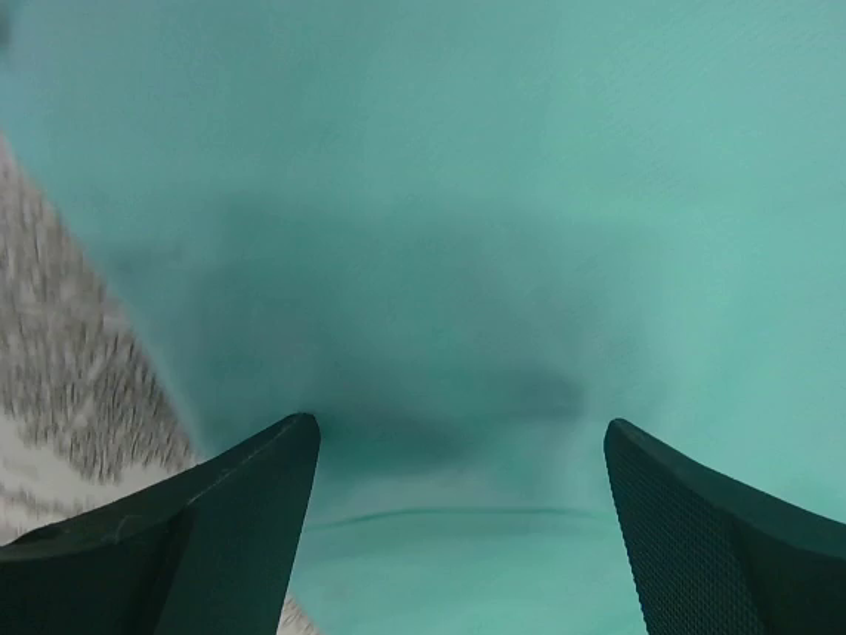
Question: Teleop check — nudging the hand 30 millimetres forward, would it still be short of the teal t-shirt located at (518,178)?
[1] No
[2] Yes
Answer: [2]

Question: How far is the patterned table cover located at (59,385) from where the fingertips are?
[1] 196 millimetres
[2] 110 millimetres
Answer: [2]

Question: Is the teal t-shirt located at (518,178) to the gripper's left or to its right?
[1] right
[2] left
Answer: [1]

